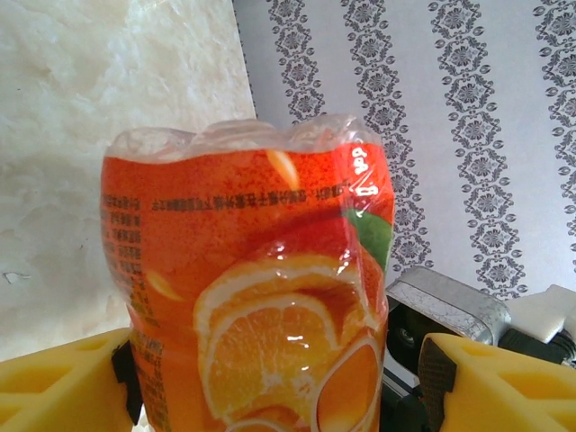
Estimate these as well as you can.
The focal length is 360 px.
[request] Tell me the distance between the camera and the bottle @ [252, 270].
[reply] 6.8 centimetres
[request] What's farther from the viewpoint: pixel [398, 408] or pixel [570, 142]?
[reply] pixel [570, 142]
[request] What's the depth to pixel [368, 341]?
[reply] 7.4 centimetres
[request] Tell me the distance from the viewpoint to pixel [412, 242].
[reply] 62.5 centimetres
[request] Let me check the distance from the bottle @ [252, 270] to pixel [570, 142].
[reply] 64.0 centimetres
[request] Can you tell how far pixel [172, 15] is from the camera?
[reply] 43.2 centimetres
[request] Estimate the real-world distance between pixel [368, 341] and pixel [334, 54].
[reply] 64.7 centimetres
